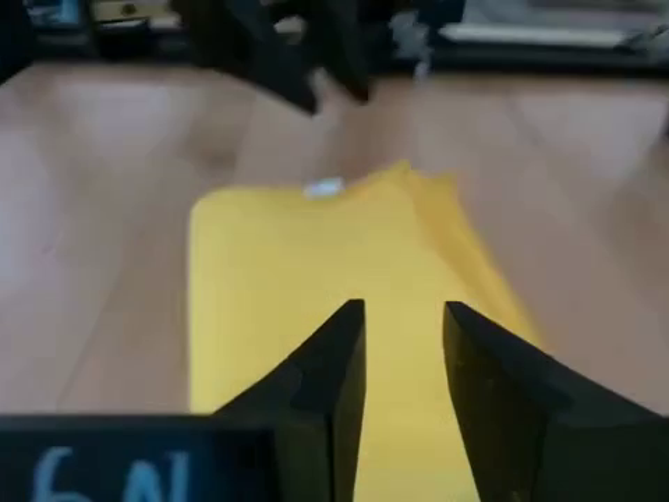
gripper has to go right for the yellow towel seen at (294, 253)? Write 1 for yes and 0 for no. 0
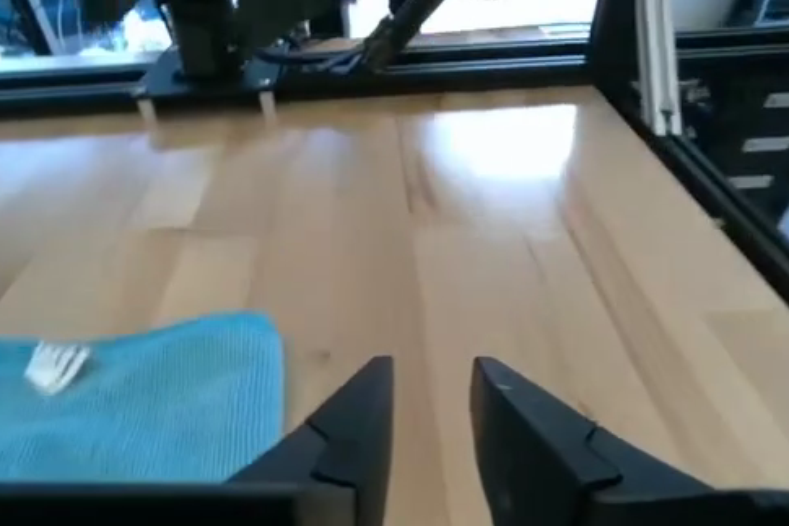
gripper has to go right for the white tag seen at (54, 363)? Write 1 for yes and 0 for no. 0
